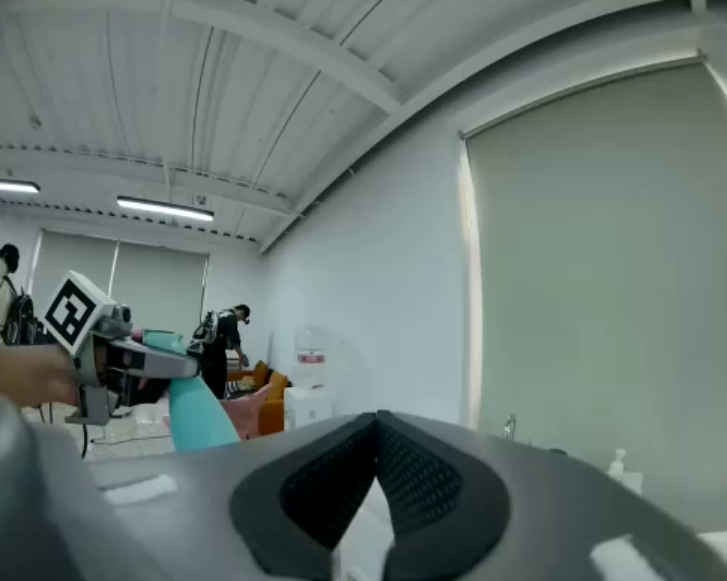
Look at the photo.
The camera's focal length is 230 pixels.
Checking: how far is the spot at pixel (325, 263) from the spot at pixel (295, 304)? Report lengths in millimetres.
788 mm
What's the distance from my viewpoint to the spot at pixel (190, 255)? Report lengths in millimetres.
3720 mm
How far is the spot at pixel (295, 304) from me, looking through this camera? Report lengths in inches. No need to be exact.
105 in
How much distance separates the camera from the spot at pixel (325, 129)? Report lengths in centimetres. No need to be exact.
171 cm
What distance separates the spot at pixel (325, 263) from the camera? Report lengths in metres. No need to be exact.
2.19 m
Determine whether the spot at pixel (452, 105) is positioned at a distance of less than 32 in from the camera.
No
